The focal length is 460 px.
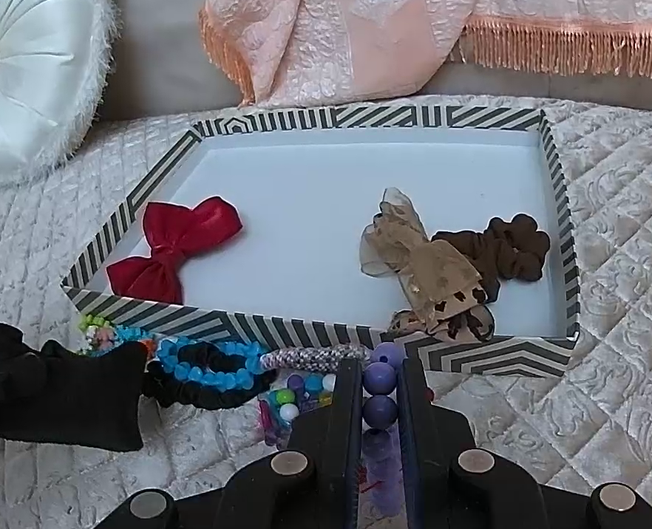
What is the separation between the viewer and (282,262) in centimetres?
30.7

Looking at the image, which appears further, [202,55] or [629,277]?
[202,55]

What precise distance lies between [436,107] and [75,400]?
0.33 m

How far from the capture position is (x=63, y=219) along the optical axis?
44.4 centimetres

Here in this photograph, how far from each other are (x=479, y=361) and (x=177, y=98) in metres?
0.59

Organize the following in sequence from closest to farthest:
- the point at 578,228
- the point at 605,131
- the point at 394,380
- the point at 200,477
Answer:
the point at 394,380, the point at 200,477, the point at 578,228, the point at 605,131

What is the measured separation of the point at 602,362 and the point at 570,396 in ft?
0.09

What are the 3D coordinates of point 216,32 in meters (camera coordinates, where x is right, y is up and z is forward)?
(-0.133, 0.270, 0.477)

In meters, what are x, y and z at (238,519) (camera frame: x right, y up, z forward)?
(-0.015, -0.041, 0.065)

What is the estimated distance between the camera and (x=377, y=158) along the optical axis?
1.228ft

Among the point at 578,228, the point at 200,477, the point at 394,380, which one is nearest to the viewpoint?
the point at 394,380

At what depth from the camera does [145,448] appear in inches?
8.83

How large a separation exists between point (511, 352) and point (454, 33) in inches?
12.97

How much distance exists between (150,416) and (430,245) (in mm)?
183

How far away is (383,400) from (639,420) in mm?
153

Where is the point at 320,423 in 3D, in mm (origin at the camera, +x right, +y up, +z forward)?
(-2, -35, 95)

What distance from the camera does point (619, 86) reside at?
0.38m

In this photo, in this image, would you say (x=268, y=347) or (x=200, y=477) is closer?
(x=200, y=477)

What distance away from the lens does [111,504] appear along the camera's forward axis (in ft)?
0.66

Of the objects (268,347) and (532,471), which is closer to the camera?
(532,471)

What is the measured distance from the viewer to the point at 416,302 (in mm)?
205

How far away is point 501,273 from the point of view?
0.25 meters

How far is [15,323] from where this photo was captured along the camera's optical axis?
0.33m
